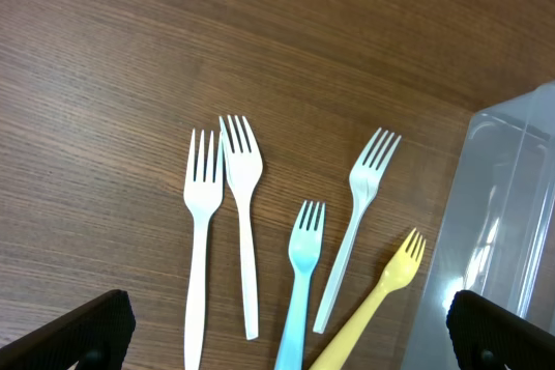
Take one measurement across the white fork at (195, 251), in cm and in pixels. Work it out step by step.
True span ≈ 15.8 cm
Edges: (183, 349), (210, 132)
Span in pixels = √((210 − 183)² + (349 − 132)²) = 219 px
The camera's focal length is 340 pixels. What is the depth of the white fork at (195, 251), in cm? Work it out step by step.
Depth = focal length × true span ÷ span in pixels = 340 × 15.8 ÷ 219 = 24.5 cm
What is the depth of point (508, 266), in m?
0.211
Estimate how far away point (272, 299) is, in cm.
25.6
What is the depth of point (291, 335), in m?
0.253
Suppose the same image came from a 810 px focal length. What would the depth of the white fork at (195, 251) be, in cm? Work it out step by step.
Depth = focal length × true span ÷ span in pixels = 810 × 15.8 ÷ 219 = 58.4 cm
